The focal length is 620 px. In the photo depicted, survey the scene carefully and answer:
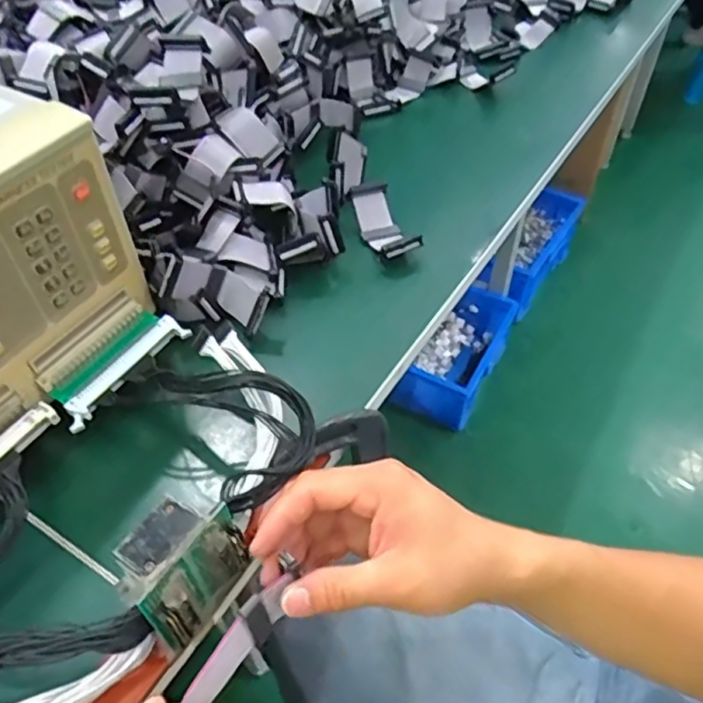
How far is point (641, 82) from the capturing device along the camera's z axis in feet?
6.673

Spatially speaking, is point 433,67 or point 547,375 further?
point 547,375

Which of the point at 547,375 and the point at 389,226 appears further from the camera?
the point at 547,375

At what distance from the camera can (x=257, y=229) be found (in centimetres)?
58.2

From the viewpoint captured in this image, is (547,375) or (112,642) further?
(547,375)

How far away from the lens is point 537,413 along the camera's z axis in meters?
1.454

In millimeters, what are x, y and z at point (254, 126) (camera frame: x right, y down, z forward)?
(-90, -206, 570)

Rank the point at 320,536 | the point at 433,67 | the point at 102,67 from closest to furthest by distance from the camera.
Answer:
the point at 320,536, the point at 102,67, the point at 433,67

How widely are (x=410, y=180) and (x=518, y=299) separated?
2.471 feet

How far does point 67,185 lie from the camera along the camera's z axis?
39.3 centimetres

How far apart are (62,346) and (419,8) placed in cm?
68.1

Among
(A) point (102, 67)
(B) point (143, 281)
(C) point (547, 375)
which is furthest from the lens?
(C) point (547, 375)

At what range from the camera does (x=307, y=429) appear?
0.401 meters

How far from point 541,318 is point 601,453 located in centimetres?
36.3

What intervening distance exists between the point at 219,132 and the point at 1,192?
0.805 feet

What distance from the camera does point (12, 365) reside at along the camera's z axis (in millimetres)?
414

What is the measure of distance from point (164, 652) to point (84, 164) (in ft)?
0.983

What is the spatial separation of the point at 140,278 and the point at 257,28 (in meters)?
0.391

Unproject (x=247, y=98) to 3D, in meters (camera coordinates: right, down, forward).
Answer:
(-0.106, -0.257, 0.628)

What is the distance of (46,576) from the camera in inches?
14.81

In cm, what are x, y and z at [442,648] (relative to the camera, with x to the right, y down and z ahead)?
(7.0, 22.9, 47.9)

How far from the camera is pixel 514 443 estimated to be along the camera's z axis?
138.6 centimetres

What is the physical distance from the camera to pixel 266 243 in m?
0.553
